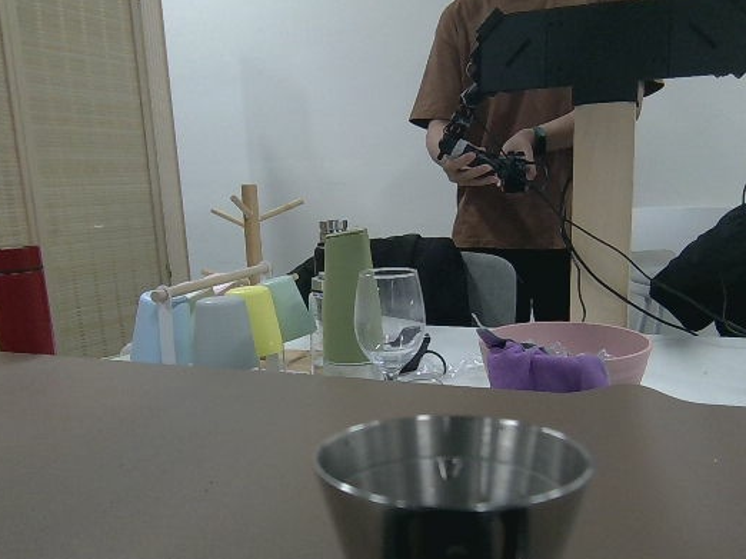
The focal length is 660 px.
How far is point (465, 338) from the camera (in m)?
1.220
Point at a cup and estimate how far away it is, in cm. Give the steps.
Location: (225, 343)
Edges: (195, 331), (252, 331)
Apparent span = 252 - 195 = 57 px
Actual span ≈ 6.4 cm
Depth = focal length × actual span / apparent span = 660 × 6.4 / 57 = 74.1 cm
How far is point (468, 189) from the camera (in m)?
1.686
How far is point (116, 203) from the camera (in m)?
1.856
